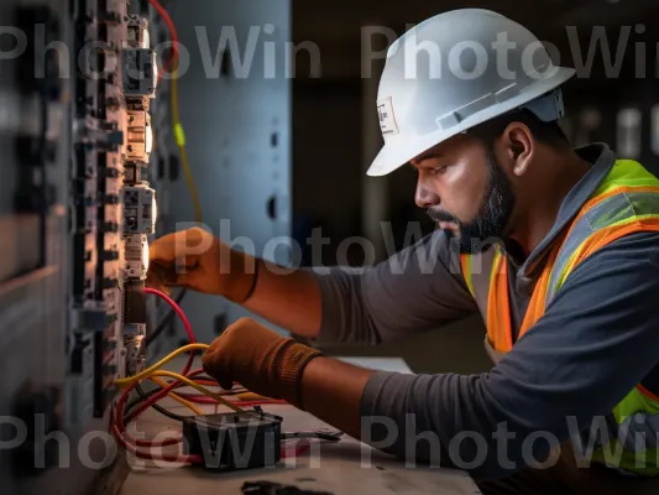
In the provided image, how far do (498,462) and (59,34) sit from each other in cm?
80

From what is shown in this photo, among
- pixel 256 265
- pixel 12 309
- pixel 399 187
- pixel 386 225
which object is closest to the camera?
pixel 12 309

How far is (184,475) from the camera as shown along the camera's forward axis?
40.5 inches

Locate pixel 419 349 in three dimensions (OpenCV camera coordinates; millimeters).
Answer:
(587, 663, 5000)

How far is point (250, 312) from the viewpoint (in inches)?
76.0

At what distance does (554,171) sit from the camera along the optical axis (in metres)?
1.41

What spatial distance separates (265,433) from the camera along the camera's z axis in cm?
107

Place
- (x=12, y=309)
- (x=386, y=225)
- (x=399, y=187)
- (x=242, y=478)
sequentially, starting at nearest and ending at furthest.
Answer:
(x=12, y=309)
(x=242, y=478)
(x=386, y=225)
(x=399, y=187)

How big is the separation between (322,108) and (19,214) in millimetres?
8756

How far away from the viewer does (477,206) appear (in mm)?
1379

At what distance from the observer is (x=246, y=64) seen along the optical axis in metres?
1.93

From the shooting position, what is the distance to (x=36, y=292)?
764 mm

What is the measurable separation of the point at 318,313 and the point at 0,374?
1.11 metres

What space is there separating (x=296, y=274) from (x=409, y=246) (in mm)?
273

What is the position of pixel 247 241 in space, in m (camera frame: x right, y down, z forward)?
(-0.20, -0.01, 1.93)

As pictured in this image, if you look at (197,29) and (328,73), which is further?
(328,73)

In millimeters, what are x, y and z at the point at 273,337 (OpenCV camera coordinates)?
(-89, 143, 1232)

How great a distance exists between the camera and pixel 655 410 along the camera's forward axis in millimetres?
1269

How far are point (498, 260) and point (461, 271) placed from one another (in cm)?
14

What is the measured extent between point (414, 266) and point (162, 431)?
73cm

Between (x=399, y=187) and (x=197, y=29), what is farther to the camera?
(x=399, y=187)

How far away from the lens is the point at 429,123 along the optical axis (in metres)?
1.35

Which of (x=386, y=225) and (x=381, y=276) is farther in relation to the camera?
(x=386, y=225)
